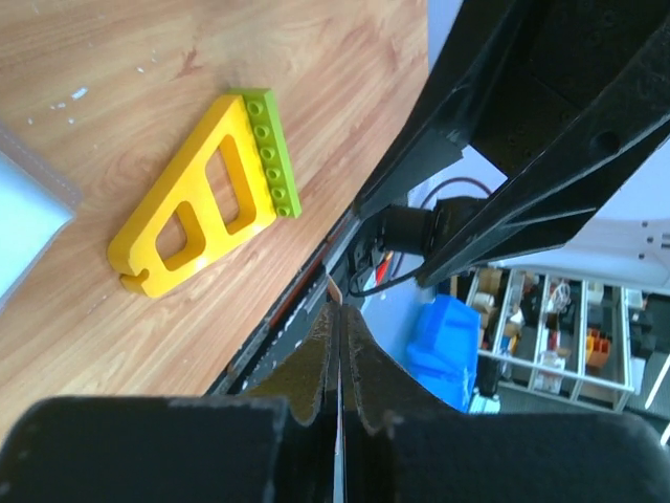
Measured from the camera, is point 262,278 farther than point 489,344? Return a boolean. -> False
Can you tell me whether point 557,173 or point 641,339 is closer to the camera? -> Point 557,173.
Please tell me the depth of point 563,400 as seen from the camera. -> 13.1 feet.
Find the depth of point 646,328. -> 13.6 feet.
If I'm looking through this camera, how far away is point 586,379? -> 12.9 feet.
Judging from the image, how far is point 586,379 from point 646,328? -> 2.8 feet.
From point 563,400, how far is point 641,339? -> 3.2 feet.
